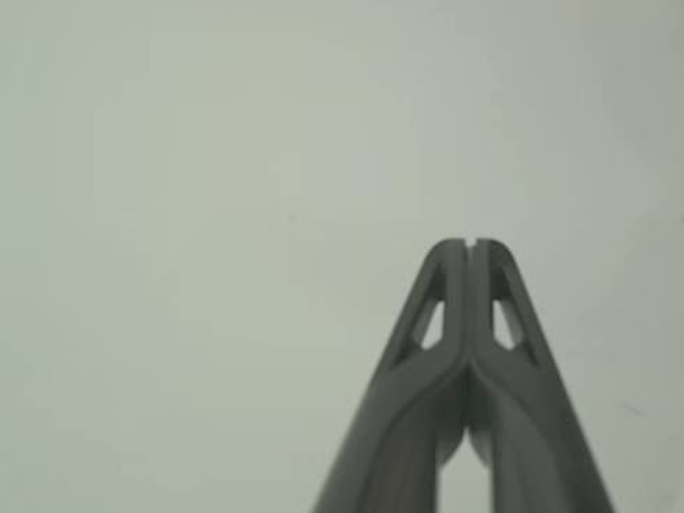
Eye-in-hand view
Compute the depth of the spot at pixel (x=110, y=509) in camera coordinates. Give it in m.
Its depth is about 0.971 metres.
What is the distance between the camera and the spot at pixel (x=262, y=282) in m?
The depth is 0.756 metres.
Depth to the spot at pixel (x=132, y=32), please. Give it in m.
Its depth is about 0.631 metres.
What's the depth to the spot at pixel (x=637, y=42) in m?
About 0.568 metres from the camera.
The spot at pixel (x=552, y=170) — depth in m?
0.645 metres, roughly.
